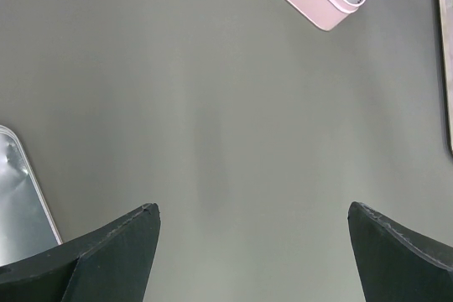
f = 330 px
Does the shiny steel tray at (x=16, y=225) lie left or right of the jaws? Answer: Aligning the TCP with the shiny steel tray at (x=16, y=225) requires a shift to the left.
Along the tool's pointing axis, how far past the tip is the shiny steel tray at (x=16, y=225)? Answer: The axial distance from the jaws to the shiny steel tray at (x=16, y=225) is 60 mm.
